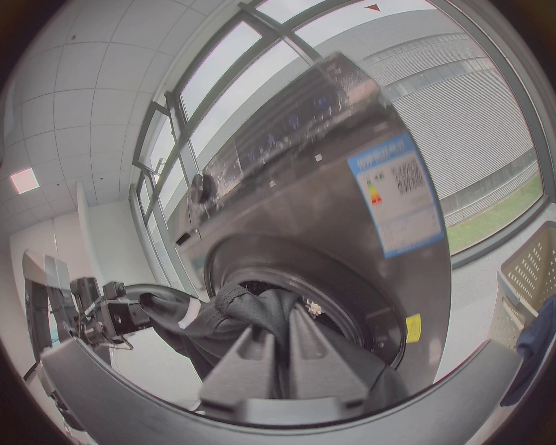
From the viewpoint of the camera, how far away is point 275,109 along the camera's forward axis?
0.155 meters

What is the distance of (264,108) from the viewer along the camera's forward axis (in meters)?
0.165

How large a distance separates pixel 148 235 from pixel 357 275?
4.217 metres

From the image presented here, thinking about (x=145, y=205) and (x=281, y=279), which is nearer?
(x=281, y=279)

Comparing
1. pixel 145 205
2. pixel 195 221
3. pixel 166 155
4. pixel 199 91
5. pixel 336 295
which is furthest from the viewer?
pixel 145 205

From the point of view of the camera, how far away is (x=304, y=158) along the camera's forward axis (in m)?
0.154

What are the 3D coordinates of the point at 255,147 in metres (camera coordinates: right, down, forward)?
(-0.029, -0.094, 0.177)

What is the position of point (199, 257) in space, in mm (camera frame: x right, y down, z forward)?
(-197, 87, 341)

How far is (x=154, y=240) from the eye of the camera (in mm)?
2843

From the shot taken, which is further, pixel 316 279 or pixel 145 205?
pixel 145 205

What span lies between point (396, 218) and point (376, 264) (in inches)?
2.15

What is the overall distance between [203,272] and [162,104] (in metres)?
2.411

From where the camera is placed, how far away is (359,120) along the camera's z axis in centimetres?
11.6

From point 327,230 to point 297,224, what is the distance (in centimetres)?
3.7

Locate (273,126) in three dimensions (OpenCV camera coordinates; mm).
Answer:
(-6, -112, 159)

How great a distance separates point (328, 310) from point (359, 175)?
0.183 m

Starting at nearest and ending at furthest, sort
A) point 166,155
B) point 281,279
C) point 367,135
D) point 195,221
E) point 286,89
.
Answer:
point 367,135
point 286,89
point 281,279
point 195,221
point 166,155

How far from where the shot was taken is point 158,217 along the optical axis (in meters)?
2.313

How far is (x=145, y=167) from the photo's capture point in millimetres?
2117

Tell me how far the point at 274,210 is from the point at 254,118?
0.415 ft

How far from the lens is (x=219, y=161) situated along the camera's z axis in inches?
8.82

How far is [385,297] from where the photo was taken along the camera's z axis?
0.146 metres

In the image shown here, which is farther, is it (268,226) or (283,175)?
(268,226)
